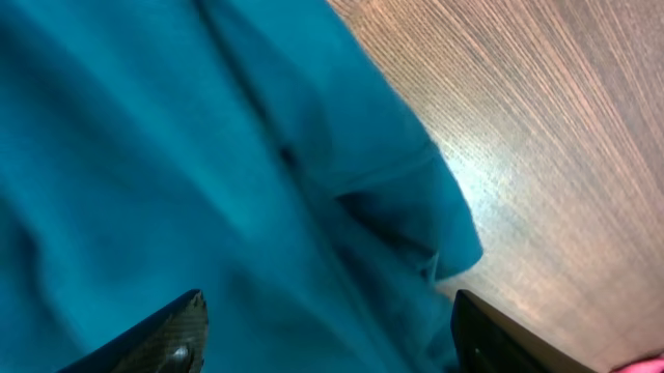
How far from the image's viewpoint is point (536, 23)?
0.589 feet

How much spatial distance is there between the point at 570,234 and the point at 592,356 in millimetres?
207

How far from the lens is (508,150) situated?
0.696ft

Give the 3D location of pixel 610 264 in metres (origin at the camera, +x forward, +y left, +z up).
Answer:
(0.299, -0.250, -0.069)

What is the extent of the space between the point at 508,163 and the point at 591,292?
0.195 meters

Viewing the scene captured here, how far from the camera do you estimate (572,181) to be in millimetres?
240

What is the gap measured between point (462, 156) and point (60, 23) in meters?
0.198

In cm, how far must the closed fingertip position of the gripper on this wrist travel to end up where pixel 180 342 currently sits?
3.9

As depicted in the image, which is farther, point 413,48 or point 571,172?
point 571,172

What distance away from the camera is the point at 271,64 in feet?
0.448

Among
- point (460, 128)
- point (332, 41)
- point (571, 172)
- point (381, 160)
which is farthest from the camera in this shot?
point (571, 172)

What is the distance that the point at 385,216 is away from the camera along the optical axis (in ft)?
0.584

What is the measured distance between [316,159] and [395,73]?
2.43 inches

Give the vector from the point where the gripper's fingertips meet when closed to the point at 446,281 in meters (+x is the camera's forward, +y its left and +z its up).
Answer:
(0.153, -0.085, -0.036)

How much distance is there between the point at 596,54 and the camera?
0.198 metres

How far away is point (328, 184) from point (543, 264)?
0.214 metres

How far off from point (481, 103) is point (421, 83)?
0.137 ft

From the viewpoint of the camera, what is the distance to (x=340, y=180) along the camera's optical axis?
0.164 metres

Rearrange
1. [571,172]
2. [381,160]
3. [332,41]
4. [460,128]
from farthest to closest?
[571,172]
[460,128]
[381,160]
[332,41]

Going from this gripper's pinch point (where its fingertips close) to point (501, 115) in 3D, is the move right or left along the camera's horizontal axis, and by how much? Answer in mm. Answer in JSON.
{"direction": "right", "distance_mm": 101}

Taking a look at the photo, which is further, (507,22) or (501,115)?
(501,115)

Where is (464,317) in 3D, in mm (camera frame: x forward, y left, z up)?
(87, -34, -34)

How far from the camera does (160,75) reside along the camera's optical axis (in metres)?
0.127

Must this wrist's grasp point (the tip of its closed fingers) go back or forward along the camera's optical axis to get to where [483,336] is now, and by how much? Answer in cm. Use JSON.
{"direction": "back", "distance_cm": 1.9}

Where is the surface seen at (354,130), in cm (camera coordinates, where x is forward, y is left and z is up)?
(15.3, -1.0, 2.6)

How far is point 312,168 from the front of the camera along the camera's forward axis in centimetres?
15.9

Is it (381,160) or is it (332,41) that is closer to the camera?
(332,41)
